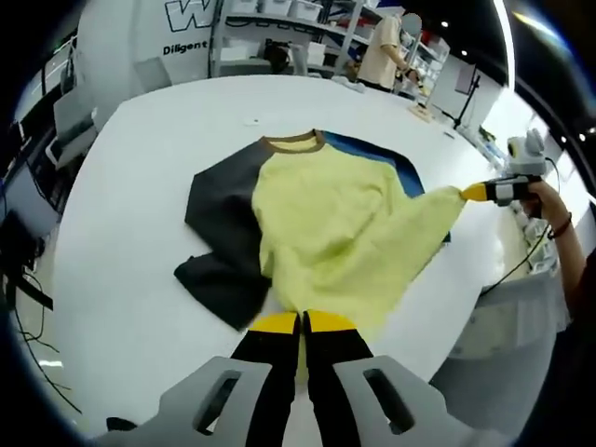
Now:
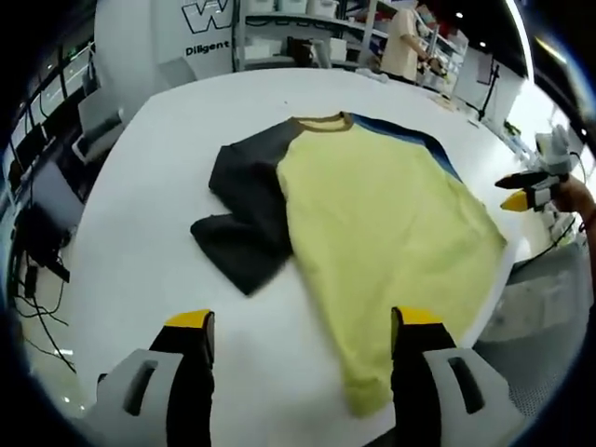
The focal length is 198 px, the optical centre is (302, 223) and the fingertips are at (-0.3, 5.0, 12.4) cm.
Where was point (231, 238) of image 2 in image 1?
[214, 280]
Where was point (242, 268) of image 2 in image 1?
[229, 310]
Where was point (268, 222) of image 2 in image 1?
[246, 258]
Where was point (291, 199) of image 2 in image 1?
[265, 230]
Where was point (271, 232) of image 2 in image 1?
[249, 270]
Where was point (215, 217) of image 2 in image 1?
[196, 258]
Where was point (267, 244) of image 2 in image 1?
[249, 284]
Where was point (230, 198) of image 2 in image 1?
[207, 234]
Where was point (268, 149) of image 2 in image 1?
[240, 175]
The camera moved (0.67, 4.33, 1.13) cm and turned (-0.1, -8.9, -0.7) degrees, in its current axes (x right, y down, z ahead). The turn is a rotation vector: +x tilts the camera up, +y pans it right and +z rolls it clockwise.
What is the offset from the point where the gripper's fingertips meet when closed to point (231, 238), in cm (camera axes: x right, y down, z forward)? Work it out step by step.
In image 1: (214, 280)
Lens distortion: too large to triangulate
Depth by eye ~ 18.2 cm
Right of the camera ~ -6.9 cm
Down from the camera ~ 1.5 cm
From the fingertips = (right, down, depth) - fingertips = (-6.9, 1.5, 18.2) - (-0.3, 5.0, 12.4) = (-6.6, -3.5, 5.8) cm
Between the fingers? no
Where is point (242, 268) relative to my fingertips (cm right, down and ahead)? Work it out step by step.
In image 1: (229, 310)
Lens distortion: too large to triangulate
Depth by eye ~ 16.9 cm
Right of the camera ~ -5.4 cm
Down from the camera ~ 4.1 cm
From the fingertips = (right, down, depth) - fingertips = (-5.4, 4.1, 16.9) - (-0.3, 5.0, 12.4) = (-5.1, -0.9, 4.5) cm
Between the fingers? no
